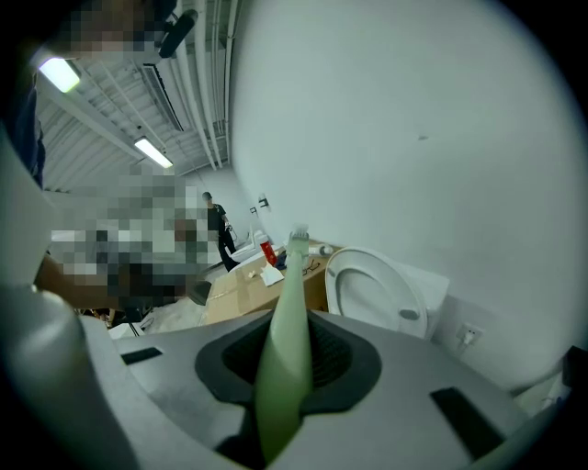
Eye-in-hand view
> i need the depth for the point at (256, 207)
Round it.
254 cm.
> Give the 3D distance separating the point at (238, 206) and the point at (210, 308). Round it.
313 cm.
> how far away is the point at (210, 308) from the camera in this shot
Round it.
59 cm.
> Assess if the point at (181, 321) is at a larger distance from the camera than the point at (194, 189).
No.
> Which is closest to the camera between the point at (390, 128) and the point at (238, 206)?
The point at (390, 128).
